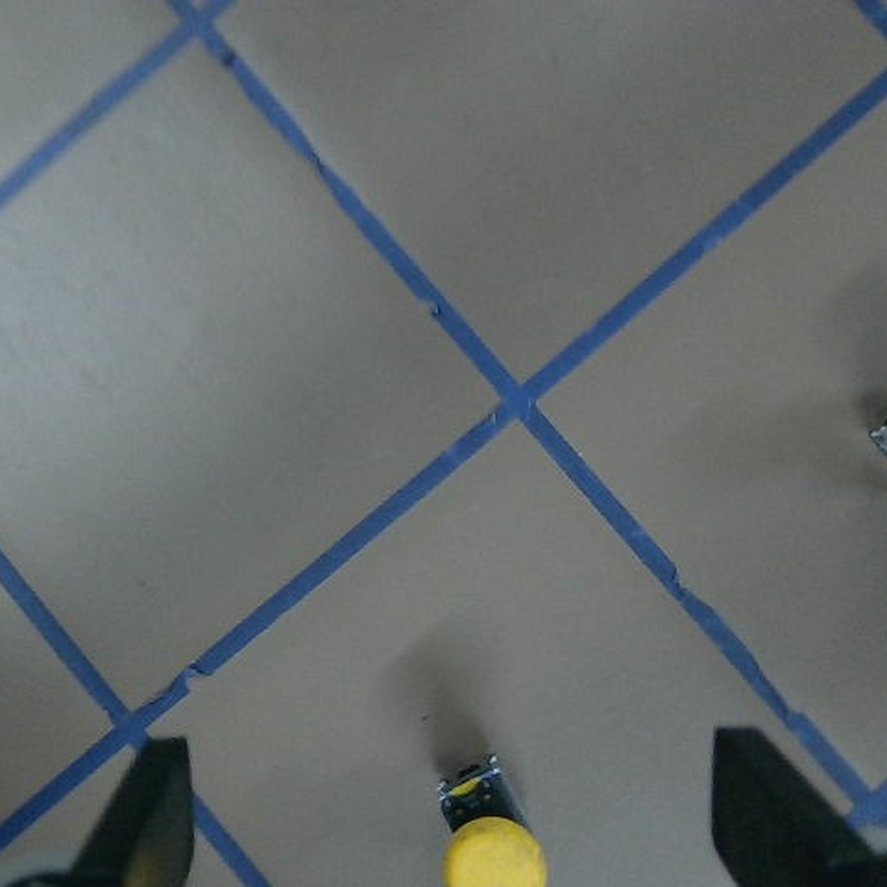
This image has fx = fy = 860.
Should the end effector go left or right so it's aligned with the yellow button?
Right.
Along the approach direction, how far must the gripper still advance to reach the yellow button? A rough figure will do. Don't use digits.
Fifteen centimetres.
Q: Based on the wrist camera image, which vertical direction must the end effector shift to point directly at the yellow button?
Down.
